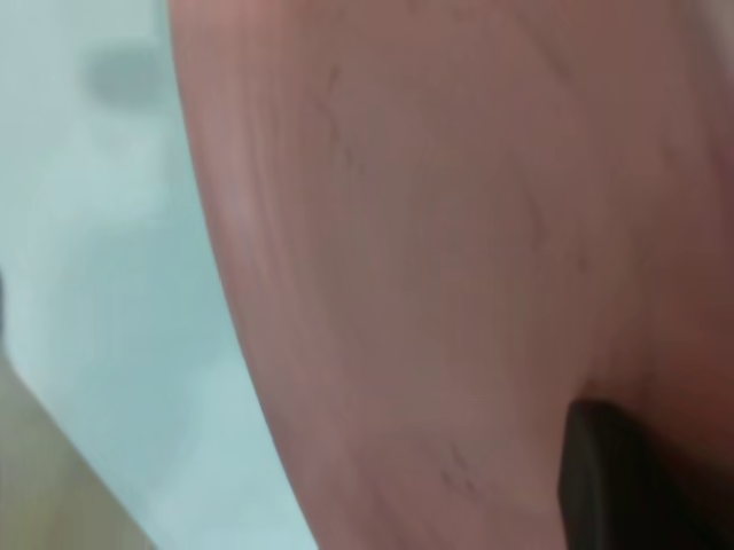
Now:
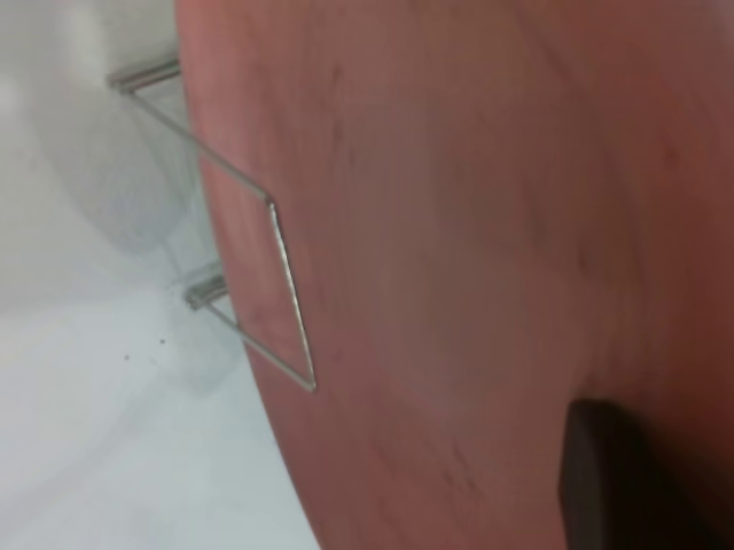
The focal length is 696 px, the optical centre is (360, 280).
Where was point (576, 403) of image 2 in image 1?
on the gripper
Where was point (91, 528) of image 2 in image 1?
[277, 464]
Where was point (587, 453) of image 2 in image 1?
on the gripper
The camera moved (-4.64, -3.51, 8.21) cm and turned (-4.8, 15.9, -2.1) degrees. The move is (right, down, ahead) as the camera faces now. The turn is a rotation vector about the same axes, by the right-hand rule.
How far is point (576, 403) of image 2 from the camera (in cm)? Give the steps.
In image 1: it moves with the camera, so can't triangulate
Depth by eye ≈ 12.3 cm
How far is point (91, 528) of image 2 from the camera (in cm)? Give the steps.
In image 1: (277, 464)
Lens distortion: small
With the camera's turn undone = (277, 464) rotated by (4.8, -15.9, 2.1) degrees = (66, 407)
Parallax in y = 407 - 528 = -121 px
Pixels from centre = 407 - 280 = 127 px
Depth = (focal length * move down - pixels from centre * move ahead) / parallax = (696 * (-3.51) - 127 * 8.21) / (-121) = (-2442.96 - 1042.67) / (-121) = -3485.63 / (-121) = 28.8 cm
